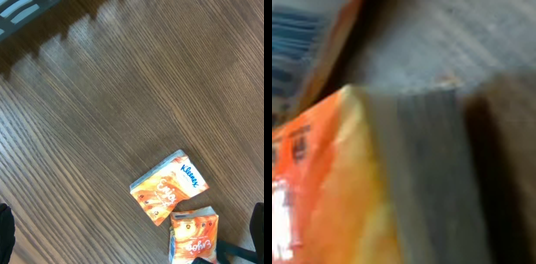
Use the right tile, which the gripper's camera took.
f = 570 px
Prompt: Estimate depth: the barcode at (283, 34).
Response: ~114 millimeters

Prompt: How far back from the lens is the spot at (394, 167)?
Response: ~84 millimeters

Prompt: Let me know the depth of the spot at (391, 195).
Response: ~83 millimeters

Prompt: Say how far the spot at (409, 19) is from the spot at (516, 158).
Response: ~36 millimeters

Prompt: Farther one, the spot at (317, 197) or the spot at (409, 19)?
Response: the spot at (409, 19)

